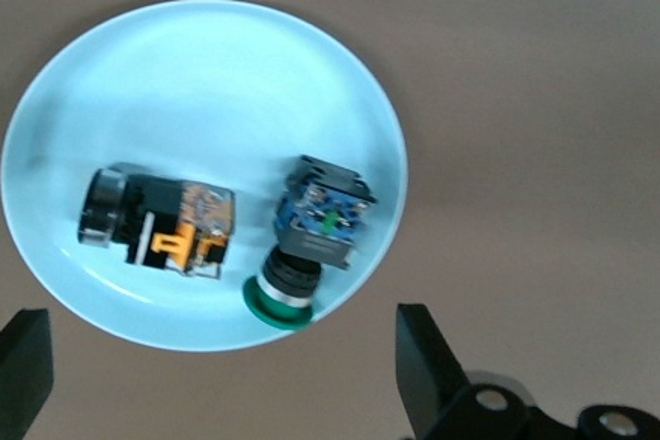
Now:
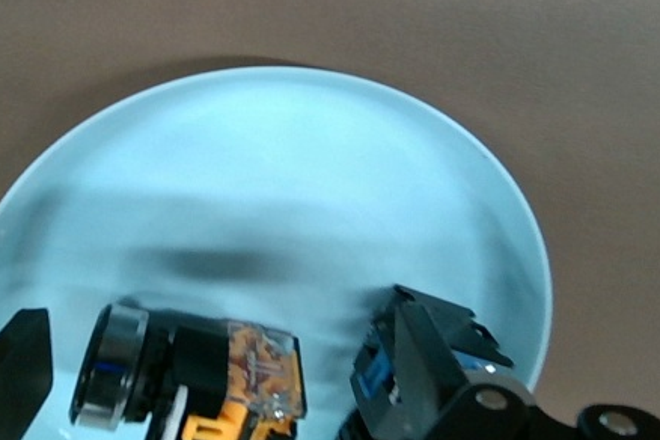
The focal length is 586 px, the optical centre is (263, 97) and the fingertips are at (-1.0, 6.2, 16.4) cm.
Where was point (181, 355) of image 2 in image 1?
[149, 196]
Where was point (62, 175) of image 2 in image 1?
[63, 80]
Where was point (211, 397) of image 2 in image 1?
[169, 219]
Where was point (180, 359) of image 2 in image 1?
[148, 198]
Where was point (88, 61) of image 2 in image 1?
out of view
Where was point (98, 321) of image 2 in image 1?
[92, 179]
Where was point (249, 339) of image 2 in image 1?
[198, 192]
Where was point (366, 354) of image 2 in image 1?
[281, 203]
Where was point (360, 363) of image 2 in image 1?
[278, 210]
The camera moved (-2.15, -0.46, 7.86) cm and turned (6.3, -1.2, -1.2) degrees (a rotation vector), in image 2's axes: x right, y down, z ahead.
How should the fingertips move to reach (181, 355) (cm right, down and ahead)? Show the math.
Same point in image 1: (149, 196)
Lens distortion: small
Without the rotation = (149, 196) rotated by (-6.3, 1.2, 1.2) degrees = (156, 261)
Disparity in y = 261 − 355 = -94 px
Pixels from centre = 261 − 97 = 164 px
Depth = (focal length × move down − pixels from centre × move ahead) ÷ disparity = (586 × (-0.46) − 164 × 7.86) ÷ (-94) = (-269.56 − 1289.04) ÷ (-94) = -1558.6 ÷ (-94) = 16.6 cm
Right of the camera = (x − centre x) × depth ÷ focal length = (181 − 263) × 16.6 ÷ 586 = -2.3 cm
Down from the camera = (y − centre y) × depth ÷ focal length = (355 − 97) × 16.6 ÷ 586 = 7.3 cm
Offset = (right, down, depth) − fingertips = (-2.3, 7.3, 16.6) − (-1.0, 6.2, 16.4) = (-1.3, 1.1, 0.2) cm
Between the fingers? maybe
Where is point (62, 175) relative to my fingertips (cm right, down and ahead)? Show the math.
Same point in image 1: (63, 80)
Lens distortion: small
Without the rotation = (63, 80) rotated by (-6.3, 1.2, 1.2) degrees = (76, 140)
Disparity in y = 140 − 175 = -35 px
Pixels from centre = 140 − 97 = 43 px
Depth = (focal length × move down − pixels from centre × move ahead) ÷ disparity = (586 × (-0.46) − 43 × 7.86) ÷ (-35) = (-269.56 − 337.98) ÷ (-35) = -607.54 ÷ (-35) = 17.4 cm
Right of the camera = (x − centre x) × depth ÷ focal length = (62 − 263) × 17.4 ÷ 586 = -6.0 cm
Down from the camera = (y − centre y) × depth ÷ focal length = (175 − 97) × 17.4 ÷ 586 = 2.3 cm
Offset = (right, down, depth) − fingertips = (-6.0, 2.3, 17.4) − (-1.0, 6.2, 16.4) = (-5.0, -3.9, 1.0) cm
Between the fingers? no
